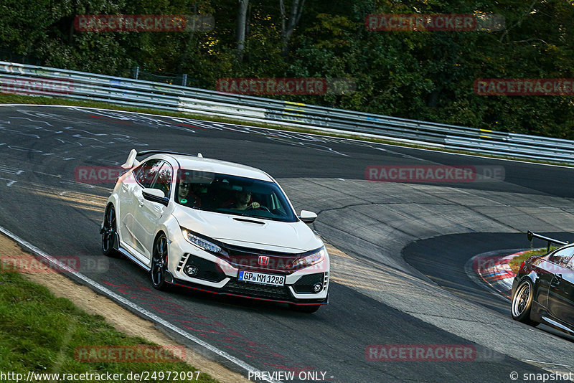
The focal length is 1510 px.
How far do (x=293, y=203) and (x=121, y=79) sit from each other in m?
24.1

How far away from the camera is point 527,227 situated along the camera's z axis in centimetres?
4747

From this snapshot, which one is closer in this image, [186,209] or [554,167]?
[186,209]

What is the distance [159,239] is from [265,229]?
1.27 metres

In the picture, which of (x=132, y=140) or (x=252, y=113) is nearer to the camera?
(x=132, y=140)

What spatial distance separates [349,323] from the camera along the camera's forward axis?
17891 millimetres

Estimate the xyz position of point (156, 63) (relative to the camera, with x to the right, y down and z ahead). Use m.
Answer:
(-6.58, -6.47, 76.50)

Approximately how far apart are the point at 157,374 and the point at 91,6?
56.1 metres

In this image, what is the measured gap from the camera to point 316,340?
15.8 meters

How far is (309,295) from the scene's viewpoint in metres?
17.5

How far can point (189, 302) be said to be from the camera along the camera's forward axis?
671 inches

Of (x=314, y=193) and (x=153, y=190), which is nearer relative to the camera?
(x=153, y=190)

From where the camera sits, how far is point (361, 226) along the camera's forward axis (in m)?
38.0

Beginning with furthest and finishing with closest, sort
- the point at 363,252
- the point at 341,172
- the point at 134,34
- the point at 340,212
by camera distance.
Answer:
the point at 134,34 > the point at 341,172 > the point at 340,212 > the point at 363,252

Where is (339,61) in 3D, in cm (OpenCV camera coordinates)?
(275, -679, 7900)

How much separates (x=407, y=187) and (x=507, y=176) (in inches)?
480

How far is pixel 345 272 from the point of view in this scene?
24.8 meters

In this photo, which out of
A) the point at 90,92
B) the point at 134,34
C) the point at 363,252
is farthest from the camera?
the point at 134,34

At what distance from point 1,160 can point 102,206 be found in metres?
6.12

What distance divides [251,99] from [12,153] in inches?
1224

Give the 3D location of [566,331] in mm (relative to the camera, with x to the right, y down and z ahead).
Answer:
(3658, 1827, 19828)

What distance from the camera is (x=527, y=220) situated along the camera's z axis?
48.8 m

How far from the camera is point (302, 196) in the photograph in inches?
1555
